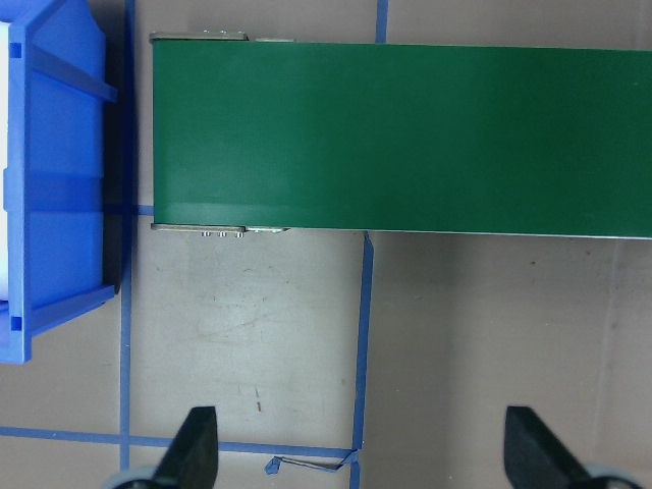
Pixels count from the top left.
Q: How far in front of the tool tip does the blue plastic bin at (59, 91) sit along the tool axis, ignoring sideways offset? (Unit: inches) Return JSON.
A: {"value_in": 9.0}
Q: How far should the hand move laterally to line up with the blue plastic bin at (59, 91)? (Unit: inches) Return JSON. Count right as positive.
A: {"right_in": -8.9}
